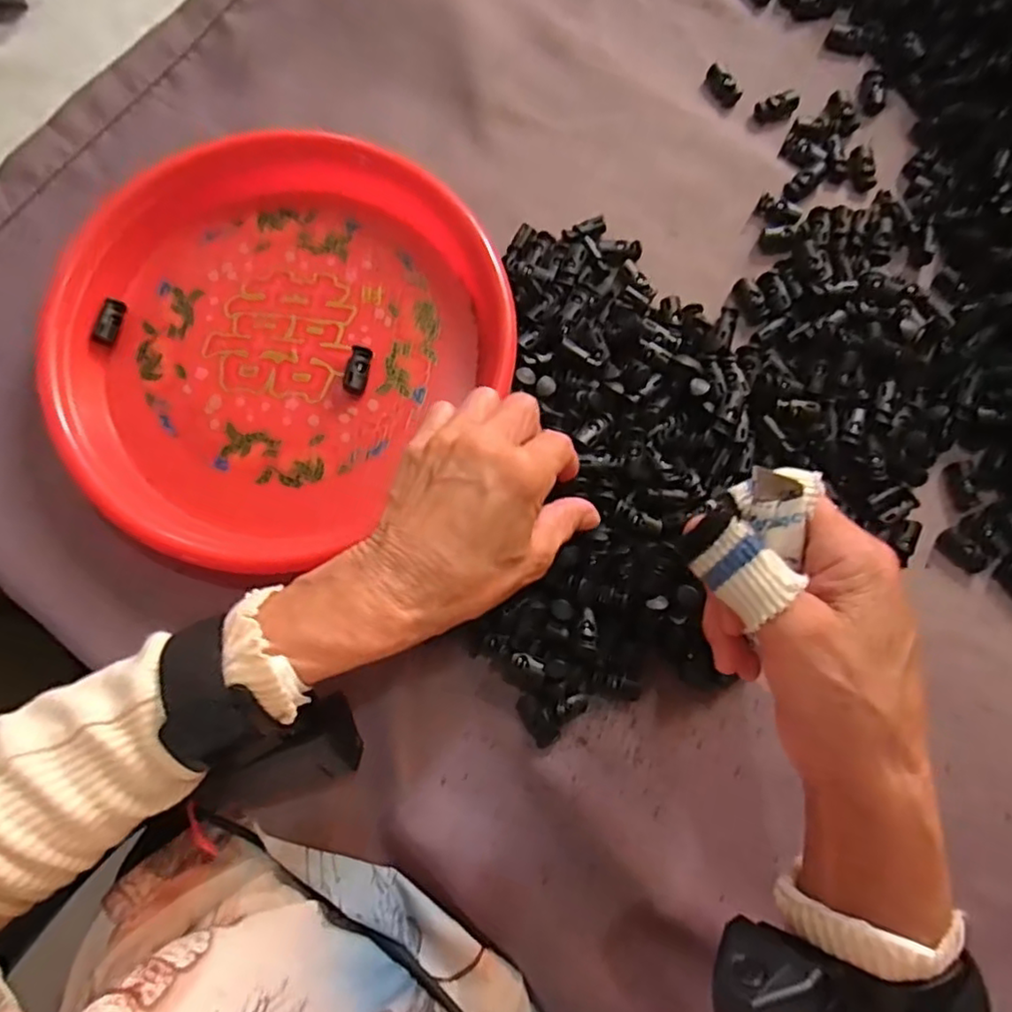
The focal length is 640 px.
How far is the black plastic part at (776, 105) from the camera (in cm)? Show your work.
Edge pixels: (752, 116), (799, 101)
Actual size ≈ 3.2 cm
Size in pixels = √((799 − 752)² + (116 − 101)²) = 49 px
Distance = focal length × actual size ÷ size in pixels = 640 × 3.2 ÷ 49 = 41.8 cm
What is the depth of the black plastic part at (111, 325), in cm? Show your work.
Edge pixels: (117, 299), (100, 345)
Actual size ≈ 2.9 cm
Size in pixels = √((117 − 100)² + (345 − 299)²) = 49 px
Distance = focal length × actual size ÷ size in pixels = 640 × 2.9 ÷ 49 = 37.9 cm
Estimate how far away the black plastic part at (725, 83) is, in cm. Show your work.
Edge pixels: (707, 70), (737, 102)
Actual size ≈ 2.9 cm
Size in pixels = √((737 − 707)² + (102 − 70)²) = 44 px
Distance = focal length × actual size ÷ size in pixels = 640 × 2.9 ÷ 44 = 42.2 cm
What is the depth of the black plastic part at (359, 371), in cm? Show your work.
Edge pixels: (364, 346), (352, 396)
Actual size ≈ 3.0 cm
Size in pixels = √((364 − 352)² + (396 − 346)²) = 51 px
Distance = focal length × actual size ÷ size in pixels = 640 × 3.0 ÷ 51 = 37.6 cm
